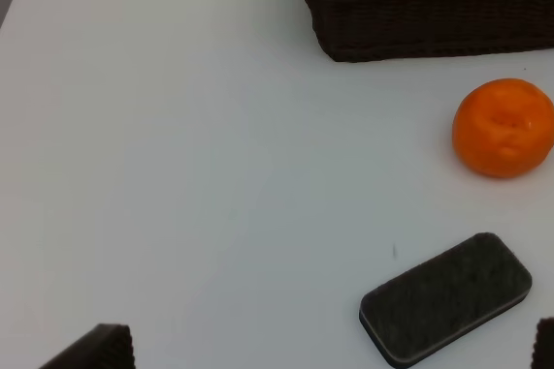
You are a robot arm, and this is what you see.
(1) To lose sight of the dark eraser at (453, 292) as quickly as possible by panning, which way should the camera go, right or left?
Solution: left
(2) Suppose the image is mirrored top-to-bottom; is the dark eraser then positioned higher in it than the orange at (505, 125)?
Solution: yes
